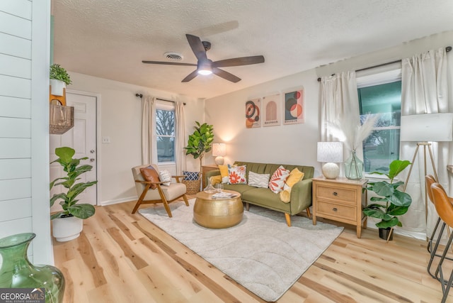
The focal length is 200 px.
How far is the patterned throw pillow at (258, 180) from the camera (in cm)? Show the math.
Opposite edges: (247, 178), (269, 181)
Real span ≈ 38.3 cm
Span in the image = sqrt((269 - 247)^2 + (181 - 178)^2) = 22 px
Distance from the camera = focal length * real span / span in the image = 200 * 38.3 / 22 = 348.2 cm
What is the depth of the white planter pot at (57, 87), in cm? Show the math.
Opposite edges: (57, 79), (57, 95)
Real span ≈ 10.6 cm
Span in the image = 95 - 79 = 16 px
Distance from the camera = focal length * real span / span in the image = 200 * 10.6 / 16 = 132.5 cm
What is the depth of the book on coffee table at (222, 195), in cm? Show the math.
Opposite edges: (212, 195), (235, 195)
Real span ≈ 33.8 cm
Span in the image = 235 - 212 = 23 px
Distance from the camera = focal length * real span / span in the image = 200 * 33.8 / 23 = 293.9 cm
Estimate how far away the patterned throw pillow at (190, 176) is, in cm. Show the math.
Opposite edges: (182, 174), (199, 175)
Real span ≈ 38.9 cm
Span in the image = sqrt((199 - 182)^2 + (175 - 174)^2) = 17 px
Distance from the camera = focal length * real span / span in the image = 200 * 38.9 / 17 = 457.6 cm
